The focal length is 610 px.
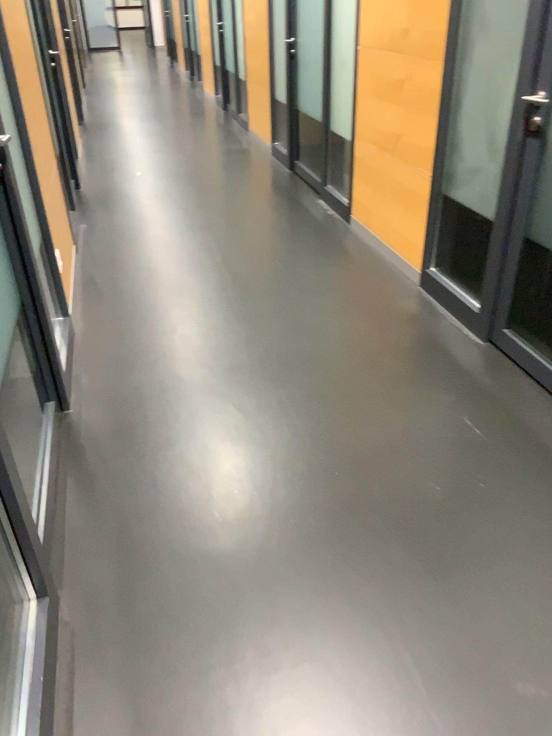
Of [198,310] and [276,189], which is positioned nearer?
[198,310]

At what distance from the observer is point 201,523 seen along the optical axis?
1.85m

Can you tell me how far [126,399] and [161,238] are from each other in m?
1.86

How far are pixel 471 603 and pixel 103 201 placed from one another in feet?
13.6

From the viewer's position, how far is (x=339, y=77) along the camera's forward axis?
13.5 feet

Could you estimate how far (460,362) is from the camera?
8.52 ft

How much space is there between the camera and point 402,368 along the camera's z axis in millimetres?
2574

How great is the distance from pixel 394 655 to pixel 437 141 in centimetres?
238

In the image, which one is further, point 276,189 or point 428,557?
point 276,189

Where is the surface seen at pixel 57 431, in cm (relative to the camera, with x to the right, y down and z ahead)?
(-81, 27, 228)

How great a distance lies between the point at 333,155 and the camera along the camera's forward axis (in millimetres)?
4414

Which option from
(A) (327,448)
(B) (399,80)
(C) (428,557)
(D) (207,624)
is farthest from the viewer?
(B) (399,80)

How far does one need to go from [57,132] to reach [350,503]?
120 inches

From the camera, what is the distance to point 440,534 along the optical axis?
5.86 feet

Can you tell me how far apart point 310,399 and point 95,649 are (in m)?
1.21

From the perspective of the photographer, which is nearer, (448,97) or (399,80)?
(448,97)

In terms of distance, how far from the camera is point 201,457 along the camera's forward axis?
2.12 metres

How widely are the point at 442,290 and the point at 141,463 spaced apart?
6.04 feet

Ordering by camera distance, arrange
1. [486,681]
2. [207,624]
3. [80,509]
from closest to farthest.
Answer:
[486,681] → [207,624] → [80,509]

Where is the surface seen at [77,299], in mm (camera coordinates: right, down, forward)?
(-1033, -320, 3201)

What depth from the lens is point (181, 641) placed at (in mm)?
1520

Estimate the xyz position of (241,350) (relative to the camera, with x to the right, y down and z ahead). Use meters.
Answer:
(-0.15, -0.04, 2.75)

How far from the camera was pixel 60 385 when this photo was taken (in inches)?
93.8
